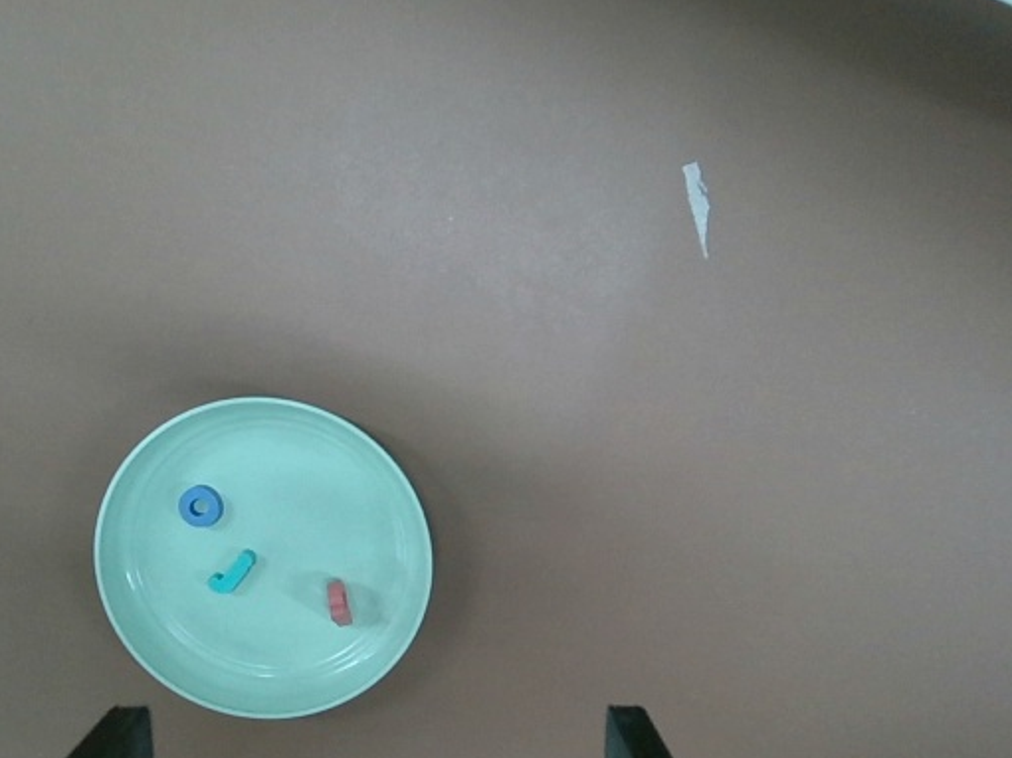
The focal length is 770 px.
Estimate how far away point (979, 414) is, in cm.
46.5
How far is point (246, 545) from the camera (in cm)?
47.1
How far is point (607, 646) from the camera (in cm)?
48.9
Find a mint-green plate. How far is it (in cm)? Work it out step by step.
Pixel: (325, 511)
Edges: (96, 558), (430, 558)
Span in the image = 430 - 96 = 334 px
Physical span ≈ 19.8 cm
Distance from the camera = focal length · physical span / span in the image = 770 · 19.8 / 334 = 45.6 cm
